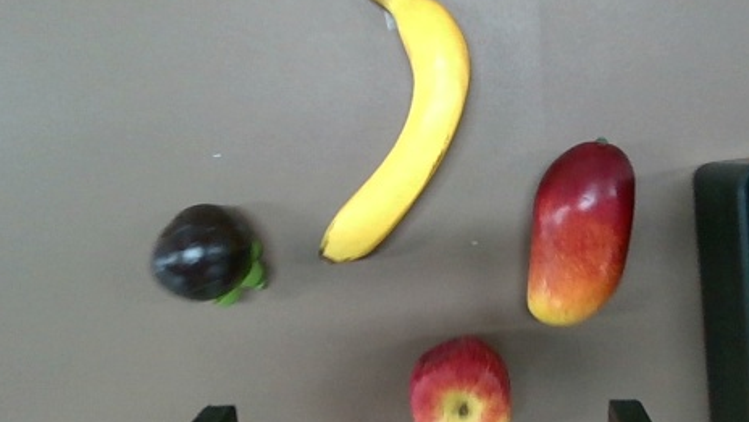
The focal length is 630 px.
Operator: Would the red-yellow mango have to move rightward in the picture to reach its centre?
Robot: No
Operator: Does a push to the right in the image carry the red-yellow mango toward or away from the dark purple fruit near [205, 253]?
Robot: Away from
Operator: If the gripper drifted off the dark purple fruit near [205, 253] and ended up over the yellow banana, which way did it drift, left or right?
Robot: Right
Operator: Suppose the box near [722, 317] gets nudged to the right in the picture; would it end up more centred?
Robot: No
